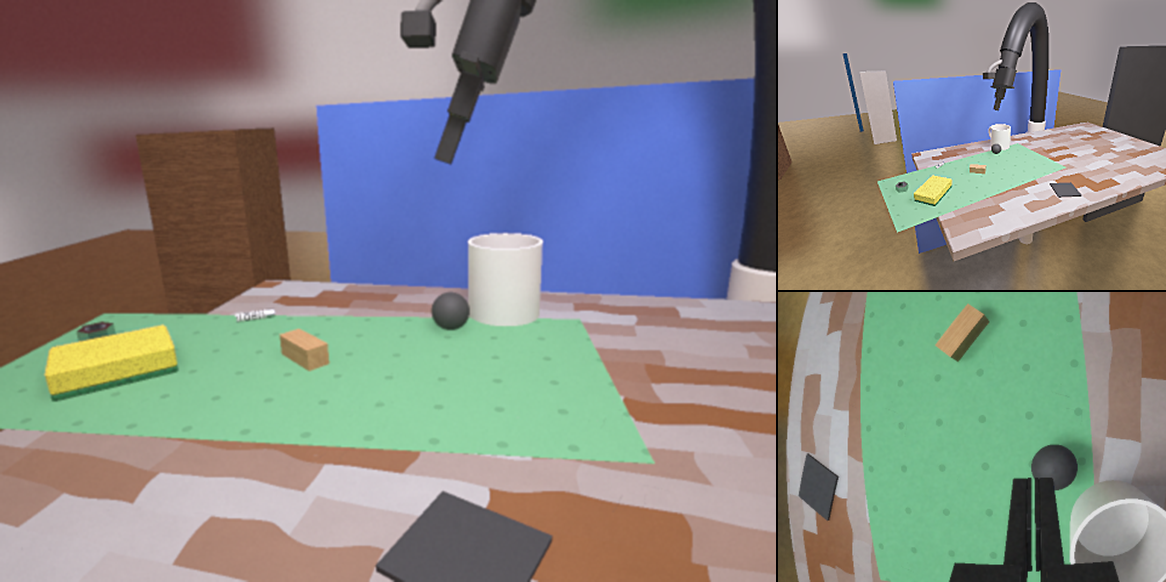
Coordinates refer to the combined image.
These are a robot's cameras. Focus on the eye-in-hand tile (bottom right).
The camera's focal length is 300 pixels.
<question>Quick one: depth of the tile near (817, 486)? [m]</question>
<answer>0.369 m</answer>
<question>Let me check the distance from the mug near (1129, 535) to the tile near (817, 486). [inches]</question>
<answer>14.9 in</answer>
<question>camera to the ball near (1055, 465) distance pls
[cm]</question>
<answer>23.4 cm</answer>
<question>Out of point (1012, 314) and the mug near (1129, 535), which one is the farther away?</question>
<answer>point (1012, 314)</answer>
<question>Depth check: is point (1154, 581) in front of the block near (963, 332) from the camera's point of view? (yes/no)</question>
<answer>yes</answer>
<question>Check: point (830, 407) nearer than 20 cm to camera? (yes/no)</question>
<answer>no</answer>
